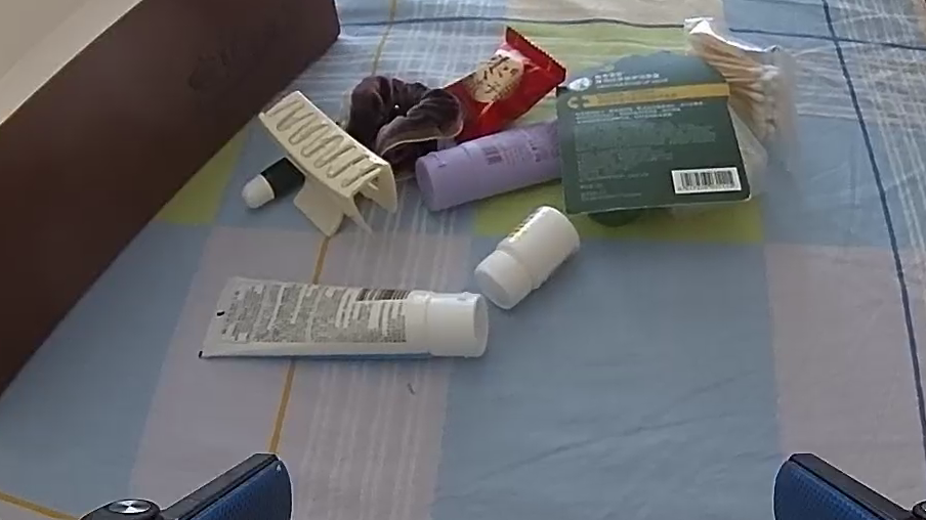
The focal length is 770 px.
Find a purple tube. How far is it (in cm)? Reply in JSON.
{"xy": [518, 157], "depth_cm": 39.3}
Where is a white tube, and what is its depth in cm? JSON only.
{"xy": [262, 318], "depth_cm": 35.4}
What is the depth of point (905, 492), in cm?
30.5
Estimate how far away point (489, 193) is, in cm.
39.4
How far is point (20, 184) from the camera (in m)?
0.307
